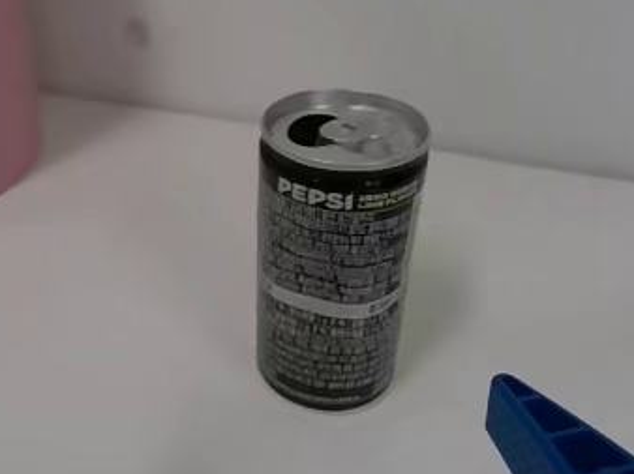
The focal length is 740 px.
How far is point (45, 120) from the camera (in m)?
0.464
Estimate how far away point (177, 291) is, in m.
0.320
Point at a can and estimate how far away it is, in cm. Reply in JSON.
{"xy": [338, 197], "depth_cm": 21.2}
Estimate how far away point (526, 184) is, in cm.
38.8
